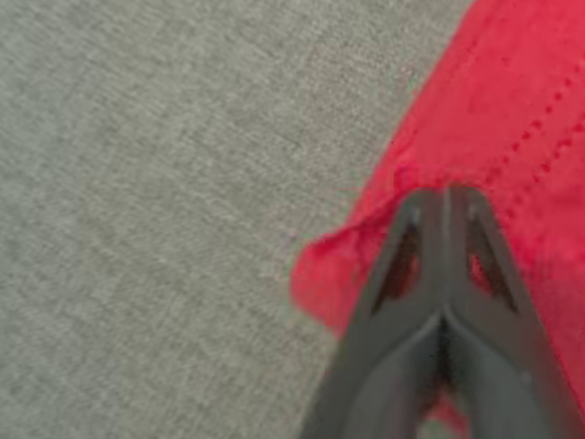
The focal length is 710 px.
Tell me the distance from the viewpoint to the surface at (256, 300). Reply in plain English.
Measured from the camera, the surface at (256, 300) is 5 inches away.
Is distance camera to the surface at (314, 314) smaller than 2.6 inches? Reply YES or NO.
NO
What depth does the camera see the surface at (275, 55) at? Reply in plain English.
Looking through the camera, the surface at (275, 55) is about 5 inches away.
What distance is the surface at (201, 189) from the camera at? Reply in plain English.
Measured from the camera, the surface at (201, 189) is 5 inches away.
I want to know how far the surface at (171, 256) is from the camera. Reply in plain English.
Seen from the camera, the surface at (171, 256) lies at a depth of 5 inches.
If I drew a straight line from the surface at (296, 89) to the surface at (201, 189), how long would it be? Reply in plain English.
The estimated distance from the surface at (201, 189) to the surface at (296, 89) is 1 inch.
